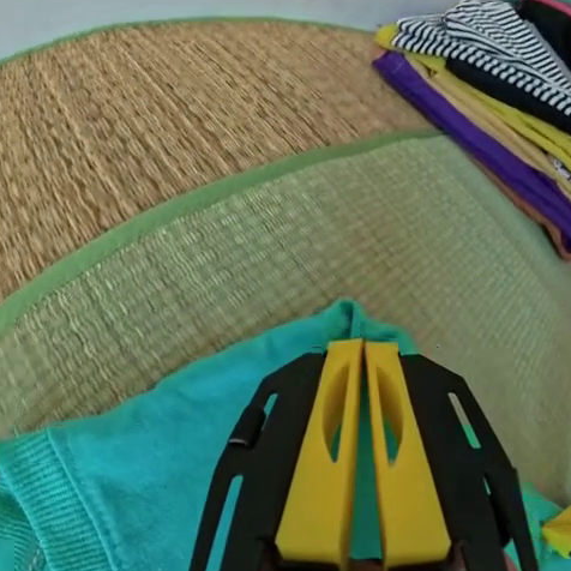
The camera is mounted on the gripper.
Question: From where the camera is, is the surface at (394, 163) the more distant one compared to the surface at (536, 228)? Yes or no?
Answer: no

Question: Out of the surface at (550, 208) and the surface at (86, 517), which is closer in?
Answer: surface at (86, 517)

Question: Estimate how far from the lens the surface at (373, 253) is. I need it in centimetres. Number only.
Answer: 32.9

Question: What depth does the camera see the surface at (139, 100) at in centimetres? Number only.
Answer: 33.7

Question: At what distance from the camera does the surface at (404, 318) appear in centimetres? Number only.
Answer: 30.0

